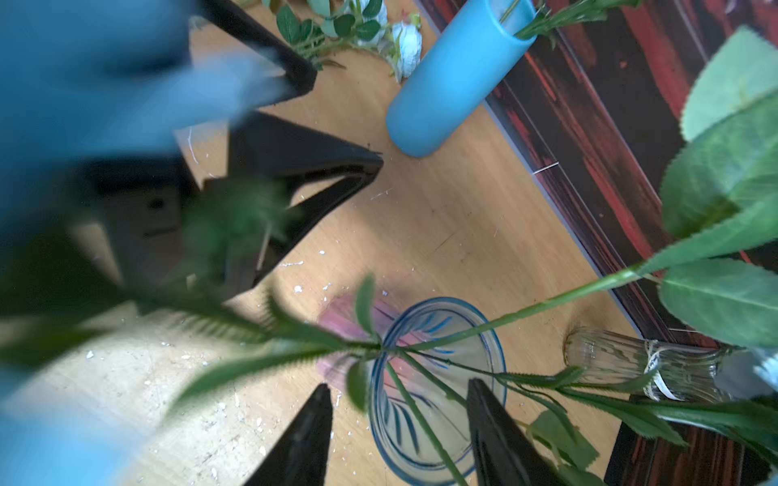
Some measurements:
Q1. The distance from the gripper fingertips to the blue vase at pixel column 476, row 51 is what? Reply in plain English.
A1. From the end effector fingertips to the blue vase at pixel column 476, row 51 it is 0.319 m.

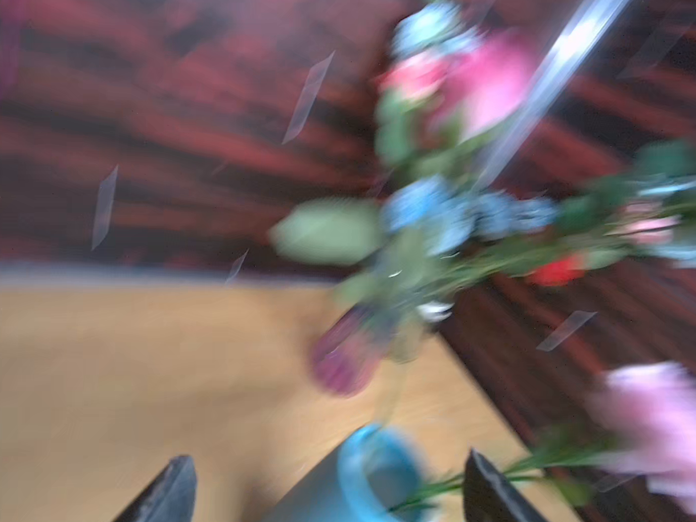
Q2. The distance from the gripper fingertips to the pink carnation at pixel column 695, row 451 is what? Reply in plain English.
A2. From the end effector fingertips to the pink carnation at pixel column 695, row 451 it is 0.183 m.

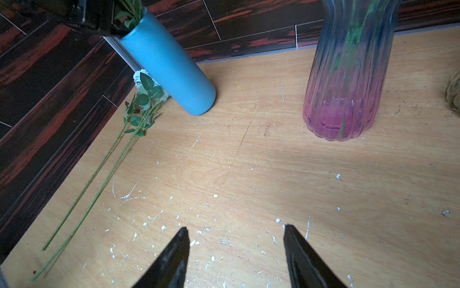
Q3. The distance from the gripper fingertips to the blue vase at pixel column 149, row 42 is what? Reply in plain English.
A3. From the end effector fingertips to the blue vase at pixel column 149, row 42 it is 0.328 m.

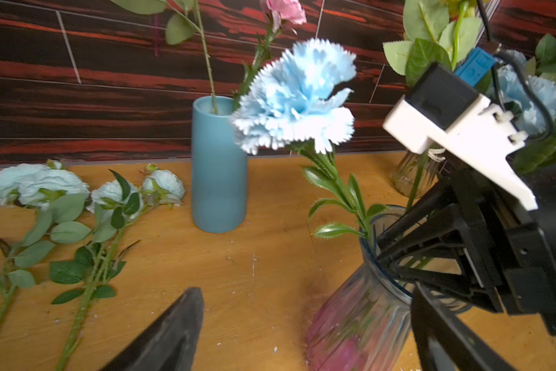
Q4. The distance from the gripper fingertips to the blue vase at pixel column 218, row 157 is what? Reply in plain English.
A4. From the end effector fingertips to the blue vase at pixel column 218, row 157 it is 0.287 m.

